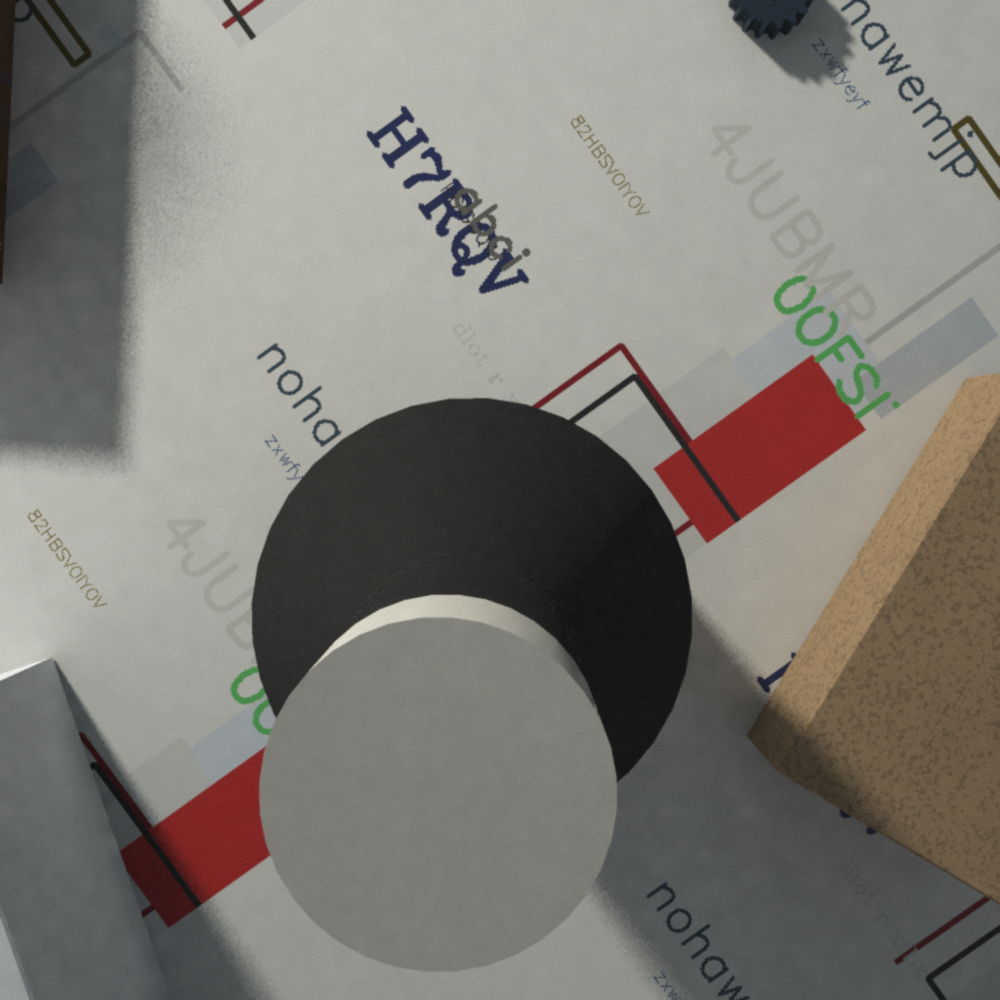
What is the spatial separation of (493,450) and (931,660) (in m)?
0.21

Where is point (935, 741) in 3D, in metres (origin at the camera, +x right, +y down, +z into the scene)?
(0.122, 0.068, 0.364)

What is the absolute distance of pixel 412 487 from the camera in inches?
7.57

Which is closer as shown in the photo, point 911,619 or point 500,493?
point 500,493

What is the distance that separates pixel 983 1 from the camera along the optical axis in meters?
0.40

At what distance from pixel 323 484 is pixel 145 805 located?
0.784 ft

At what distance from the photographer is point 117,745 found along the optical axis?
0.41 meters

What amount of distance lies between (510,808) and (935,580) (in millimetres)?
281

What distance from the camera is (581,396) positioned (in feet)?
1.34

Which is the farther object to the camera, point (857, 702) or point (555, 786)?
point (857, 702)

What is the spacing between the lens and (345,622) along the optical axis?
175 mm

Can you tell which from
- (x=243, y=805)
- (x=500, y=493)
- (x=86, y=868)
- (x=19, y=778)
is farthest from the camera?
(x=243, y=805)

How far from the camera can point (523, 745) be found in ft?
0.36

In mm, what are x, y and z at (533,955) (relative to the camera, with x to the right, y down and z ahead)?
(11, 145, 414)

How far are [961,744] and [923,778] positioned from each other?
14mm

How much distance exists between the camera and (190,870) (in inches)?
16.29

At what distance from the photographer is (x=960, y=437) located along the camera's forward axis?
37.9cm
